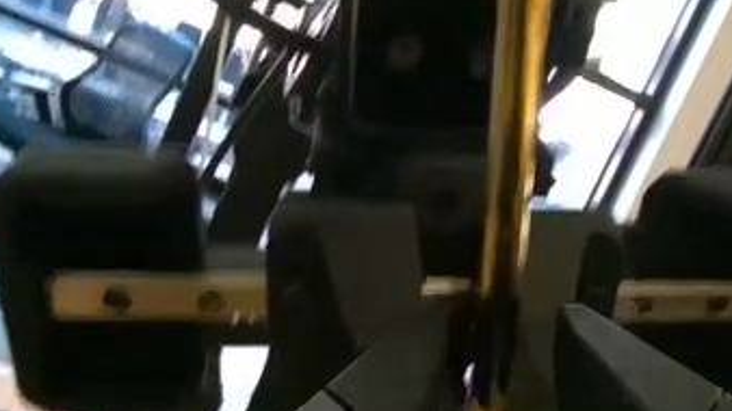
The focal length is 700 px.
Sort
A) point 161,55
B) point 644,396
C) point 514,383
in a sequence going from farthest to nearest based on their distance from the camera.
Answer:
point 161,55 → point 514,383 → point 644,396

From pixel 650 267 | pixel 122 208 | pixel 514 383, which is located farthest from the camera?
pixel 650 267

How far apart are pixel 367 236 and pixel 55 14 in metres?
3.42

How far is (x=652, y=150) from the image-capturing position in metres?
3.30

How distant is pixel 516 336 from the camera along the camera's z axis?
128 mm

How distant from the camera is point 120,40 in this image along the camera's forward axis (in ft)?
10.16

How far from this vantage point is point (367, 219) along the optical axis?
0.472 ft

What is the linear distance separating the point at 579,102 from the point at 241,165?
3.19 meters

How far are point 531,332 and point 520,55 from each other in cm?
5.5

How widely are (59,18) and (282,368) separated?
11.171 feet

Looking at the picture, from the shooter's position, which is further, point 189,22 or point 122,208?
point 189,22

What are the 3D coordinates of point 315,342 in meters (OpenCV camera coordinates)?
(-0.010, 0.028, 0.146)

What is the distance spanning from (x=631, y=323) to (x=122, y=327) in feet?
0.40

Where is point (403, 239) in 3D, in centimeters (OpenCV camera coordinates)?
(0.8, 0.7, 14.3)

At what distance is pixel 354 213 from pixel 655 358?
0.247ft

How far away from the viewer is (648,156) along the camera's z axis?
3.33 metres

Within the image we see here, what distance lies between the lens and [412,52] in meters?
0.16

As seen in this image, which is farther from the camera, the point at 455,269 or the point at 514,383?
the point at 455,269

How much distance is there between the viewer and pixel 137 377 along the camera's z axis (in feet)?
0.56

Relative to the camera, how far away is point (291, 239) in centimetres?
14.2

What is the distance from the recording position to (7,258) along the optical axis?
5.93 inches

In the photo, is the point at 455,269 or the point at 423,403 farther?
the point at 455,269

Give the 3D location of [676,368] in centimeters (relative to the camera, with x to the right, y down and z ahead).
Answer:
(3.6, 1.9, 7.8)
